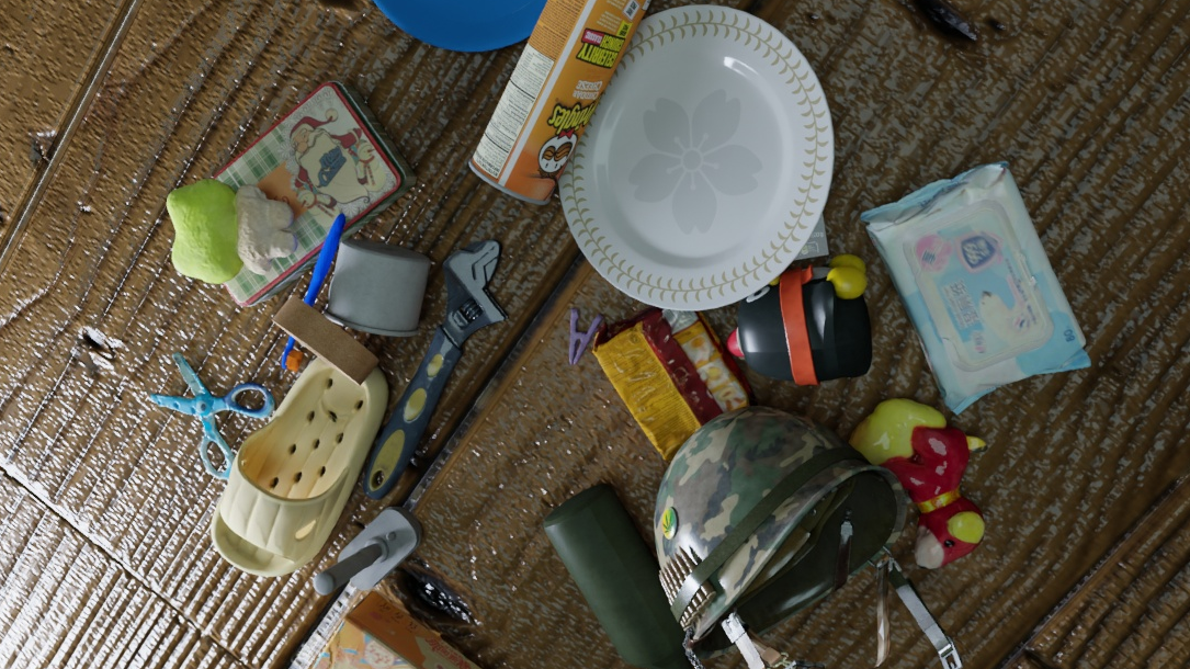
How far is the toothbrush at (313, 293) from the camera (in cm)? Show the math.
Edges: (338, 214), (287, 370)
True size across the view ~ 14.9 cm
Apparent size = sqrt((338 - 287)**2 + (370 - 214)**2) = 164 px
Focal length ~ 1010 px
Depth = focal length * true size / apparent size = 1010 * 14.9 / 164 = 91.8 cm
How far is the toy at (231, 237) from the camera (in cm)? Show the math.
Edges: (172, 242), (297, 242)
True size across the view ~ 10.8 cm
Apparent size = 297 - 172 = 125 px
Depth = focal length * true size / apparent size = 1010 * 10.8 / 125 = 87.3 cm
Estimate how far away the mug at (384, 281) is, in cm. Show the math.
Edges: (331, 278), (423, 298)
True size across the view ~ 8.4 cm
Apparent size = sqrt((423 - 331)**2 + (298 - 278)**2) = 94 px
Depth = focal length * true size / apparent size = 1010 * 8.4 / 94 = 90.3 cm
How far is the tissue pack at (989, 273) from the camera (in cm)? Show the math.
Edges: (931, 183), (1019, 380)
True size across the view ~ 16.7 cm
Apparent size = sqrt((1019 - 931)**2 + (380 - 183)**2) = 216 px
Depth = focal length * true size / apparent size = 1010 * 16.7 / 216 = 78.1 cm
